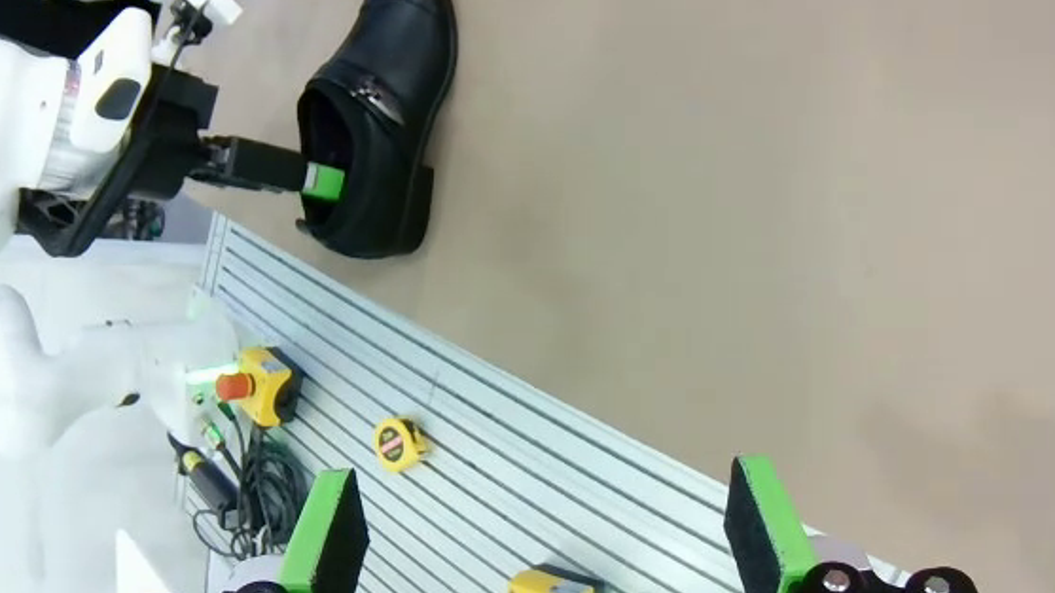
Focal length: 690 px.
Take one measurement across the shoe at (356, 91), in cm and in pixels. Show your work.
True span ≈ 10.3 cm
Endpoints: (307, 83), (438, 106)
Span in pixels = √((438 - 307)² + (106 - 83)²) = 133 px
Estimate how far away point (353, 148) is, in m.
0.49
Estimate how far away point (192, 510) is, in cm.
103.3
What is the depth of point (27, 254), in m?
1.58
